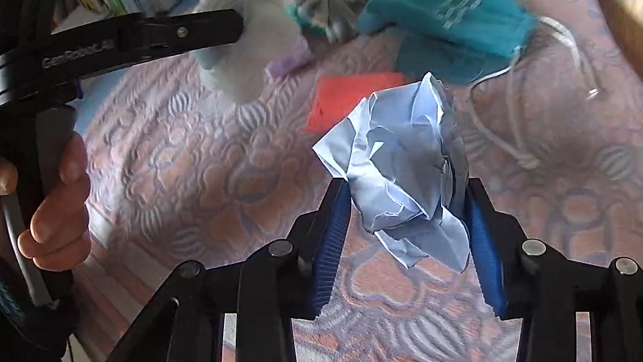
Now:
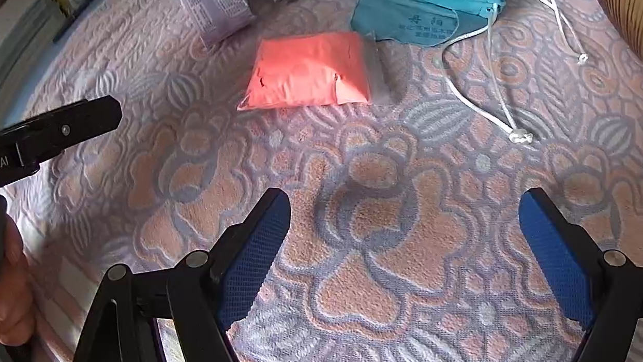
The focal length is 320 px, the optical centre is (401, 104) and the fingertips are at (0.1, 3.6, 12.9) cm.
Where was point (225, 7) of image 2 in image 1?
[287, 44]
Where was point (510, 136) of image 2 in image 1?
[520, 161]
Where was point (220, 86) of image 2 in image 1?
[284, 113]
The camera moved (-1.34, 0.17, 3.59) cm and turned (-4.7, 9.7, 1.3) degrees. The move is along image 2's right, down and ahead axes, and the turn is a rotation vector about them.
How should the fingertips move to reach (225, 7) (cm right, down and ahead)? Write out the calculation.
Match in image 1: (287, 44)
Lens distortion: too large to triangulate
Depth by eye ≈ 18.7 cm
Right of the camera ≈ -12.0 cm
Down from the camera ≈ -6.6 cm
From the fingertips = (right, down, depth) - fingertips = (-12.0, -6.6, 18.7) - (0.1, 3.6, 12.9) = (-12.1, -10.2, 5.8) cm
Would the fingertips close on that exact spot? no
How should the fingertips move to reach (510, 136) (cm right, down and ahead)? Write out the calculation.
Match in image 1: (520, 161)
Lens distortion: too large to triangulate
Depth by eye ≈ 14.3 cm
Right of the camera ≈ 5.1 cm
Down from the camera ≈ 1.5 cm
From the fingertips = (right, down, depth) - fingertips = (5.1, 1.5, 14.3) - (0.1, 3.6, 12.9) = (5.0, -2.1, 1.4) cm
Would the fingertips close on that exact spot? no
